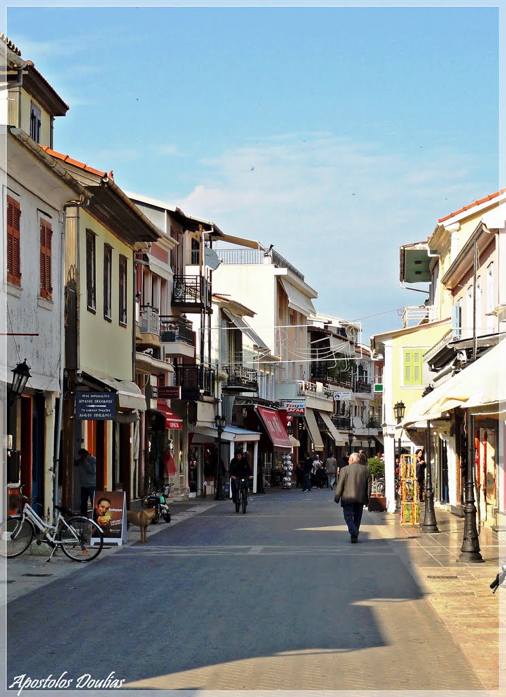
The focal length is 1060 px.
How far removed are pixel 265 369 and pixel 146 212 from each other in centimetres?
2615

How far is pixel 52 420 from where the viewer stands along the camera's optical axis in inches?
872

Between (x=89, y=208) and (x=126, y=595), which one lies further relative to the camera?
(x=89, y=208)

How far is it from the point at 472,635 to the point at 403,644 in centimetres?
86

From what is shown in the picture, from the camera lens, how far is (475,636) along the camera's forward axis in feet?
33.5

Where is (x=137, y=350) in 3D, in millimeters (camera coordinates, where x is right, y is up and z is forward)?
(-3719, -55, 33938)

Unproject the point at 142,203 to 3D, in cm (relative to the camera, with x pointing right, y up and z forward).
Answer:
(-434, 568, 4156)

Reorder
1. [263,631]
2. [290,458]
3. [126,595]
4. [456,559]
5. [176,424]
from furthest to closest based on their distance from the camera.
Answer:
[290,458] > [176,424] > [456,559] > [126,595] > [263,631]

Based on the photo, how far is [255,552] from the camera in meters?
18.9

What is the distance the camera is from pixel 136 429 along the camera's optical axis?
31688 mm

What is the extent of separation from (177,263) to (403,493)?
1873 cm

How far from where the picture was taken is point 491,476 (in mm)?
24688

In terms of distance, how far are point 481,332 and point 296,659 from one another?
731 inches

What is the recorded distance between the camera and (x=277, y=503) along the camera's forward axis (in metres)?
39.3

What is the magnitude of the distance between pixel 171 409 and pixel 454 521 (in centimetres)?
1557

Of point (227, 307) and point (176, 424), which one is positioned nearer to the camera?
point (176, 424)

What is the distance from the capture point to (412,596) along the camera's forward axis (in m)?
13.2

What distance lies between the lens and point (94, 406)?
2156 cm

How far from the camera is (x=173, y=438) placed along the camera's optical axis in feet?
135

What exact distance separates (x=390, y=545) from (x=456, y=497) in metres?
10.2

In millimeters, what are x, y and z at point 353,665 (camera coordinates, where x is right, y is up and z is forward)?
(836, -2639, 8820)

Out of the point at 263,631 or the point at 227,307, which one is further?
the point at 227,307

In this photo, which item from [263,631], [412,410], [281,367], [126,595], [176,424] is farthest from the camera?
[281,367]
